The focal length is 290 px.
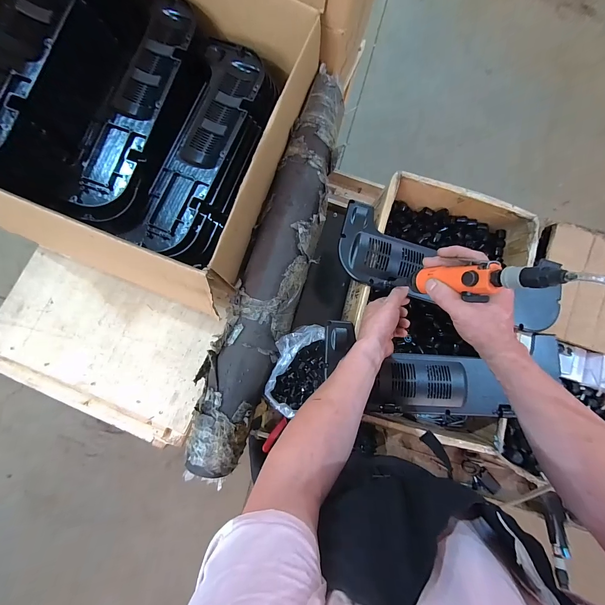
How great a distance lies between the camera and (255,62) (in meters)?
0.60

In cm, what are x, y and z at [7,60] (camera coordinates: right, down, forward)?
(-48.9, -40.1, 47.2)

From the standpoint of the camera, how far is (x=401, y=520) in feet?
0.96

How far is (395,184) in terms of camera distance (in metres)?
0.60

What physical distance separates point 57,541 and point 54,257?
1.20m

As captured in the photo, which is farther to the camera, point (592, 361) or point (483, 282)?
point (592, 361)

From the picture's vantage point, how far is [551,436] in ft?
1.12

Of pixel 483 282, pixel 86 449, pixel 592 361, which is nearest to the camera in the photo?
pixel 483 282

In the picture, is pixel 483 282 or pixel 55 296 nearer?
pixel 483 282

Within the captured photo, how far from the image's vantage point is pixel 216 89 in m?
0.60

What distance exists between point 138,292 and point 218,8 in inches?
25.05

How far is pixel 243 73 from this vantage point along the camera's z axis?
0.60 metres

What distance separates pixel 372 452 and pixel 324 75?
33.81 inches

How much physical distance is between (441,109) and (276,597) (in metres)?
2.15

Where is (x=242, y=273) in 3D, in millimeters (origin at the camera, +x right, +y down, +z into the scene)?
(-121, -58, 577)

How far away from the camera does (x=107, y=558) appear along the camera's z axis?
120.3 cm

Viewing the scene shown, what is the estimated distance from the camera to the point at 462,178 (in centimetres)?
170.8

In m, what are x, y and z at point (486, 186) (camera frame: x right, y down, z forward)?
(1.085, -0.684, 1.686)

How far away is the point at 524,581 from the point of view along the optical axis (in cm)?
25.1

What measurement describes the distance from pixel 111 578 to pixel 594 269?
78.80 inches

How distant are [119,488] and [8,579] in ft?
1.67

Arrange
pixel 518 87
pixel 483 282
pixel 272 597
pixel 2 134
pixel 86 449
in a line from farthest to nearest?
1. pixel 518 87
2. pixel 86 449
3. pixel 2 134
4. pixel 483 282
5. pixel 272 597

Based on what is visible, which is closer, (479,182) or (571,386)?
(571,386)
